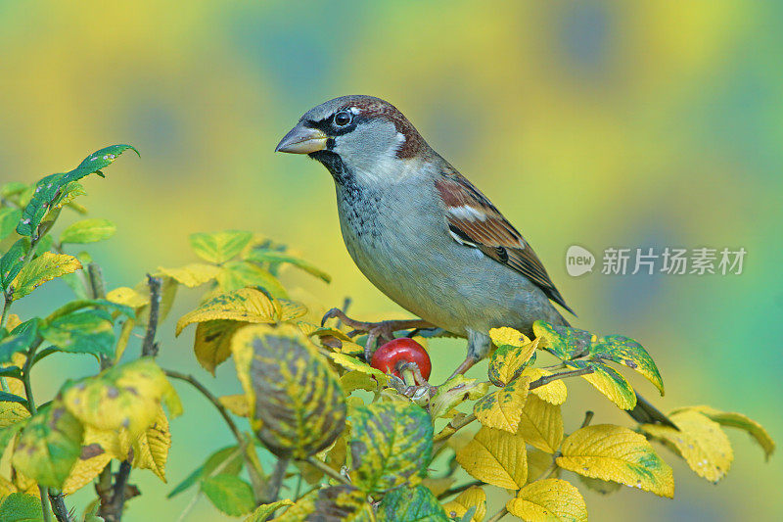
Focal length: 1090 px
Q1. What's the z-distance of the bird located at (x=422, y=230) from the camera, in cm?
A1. 28.4cm

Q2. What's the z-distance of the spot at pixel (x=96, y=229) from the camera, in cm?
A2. 21.5cm

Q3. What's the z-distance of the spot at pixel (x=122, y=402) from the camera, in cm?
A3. 16.0cm

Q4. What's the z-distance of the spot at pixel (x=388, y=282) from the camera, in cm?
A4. 28.1cm

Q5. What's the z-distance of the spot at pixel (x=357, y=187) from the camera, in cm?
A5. 28.6cm

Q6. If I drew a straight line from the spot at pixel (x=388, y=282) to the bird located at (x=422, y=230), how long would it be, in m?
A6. 0.016m

